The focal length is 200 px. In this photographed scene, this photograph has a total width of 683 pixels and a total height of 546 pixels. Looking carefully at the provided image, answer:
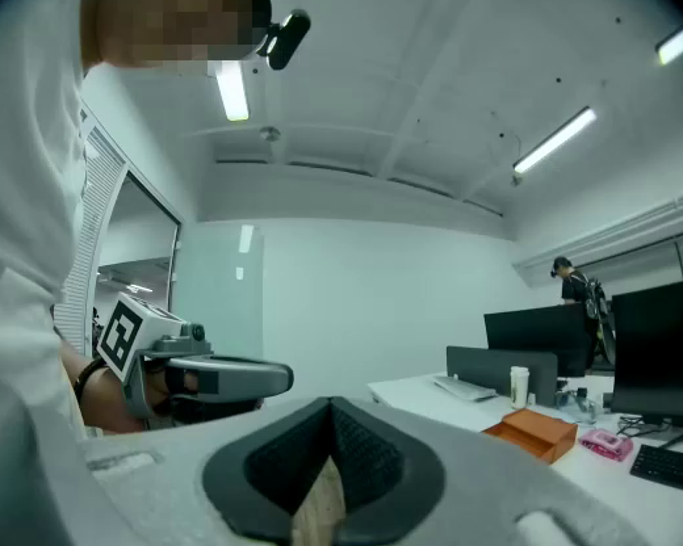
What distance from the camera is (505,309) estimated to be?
8.645 feet

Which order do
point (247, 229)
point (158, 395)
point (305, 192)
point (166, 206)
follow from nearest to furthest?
1. point (158, 395)
2. point (166, 206)
3. point (247, 229)
4. point (305, 192)

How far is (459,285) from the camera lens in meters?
2.563

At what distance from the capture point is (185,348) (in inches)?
6.29

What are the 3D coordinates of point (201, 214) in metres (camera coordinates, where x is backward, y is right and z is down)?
(-2.192, -1.780, -0.794)

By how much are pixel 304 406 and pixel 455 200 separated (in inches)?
156.02

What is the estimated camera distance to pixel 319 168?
107.68 inches

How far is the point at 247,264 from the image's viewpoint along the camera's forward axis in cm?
206.5

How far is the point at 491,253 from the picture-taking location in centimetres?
296.7

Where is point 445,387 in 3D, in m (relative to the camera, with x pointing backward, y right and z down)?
(-1.028, 0.660, 0.697)

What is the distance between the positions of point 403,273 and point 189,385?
2.477 m

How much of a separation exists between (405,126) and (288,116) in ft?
4.580

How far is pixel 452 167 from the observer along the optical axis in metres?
2.824

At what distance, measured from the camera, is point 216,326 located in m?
1.777

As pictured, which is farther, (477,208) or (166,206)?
(477,208)

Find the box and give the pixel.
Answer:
(540,431)

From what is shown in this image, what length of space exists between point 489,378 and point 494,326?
0.341 meters

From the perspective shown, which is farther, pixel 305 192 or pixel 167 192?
pixel 305 192
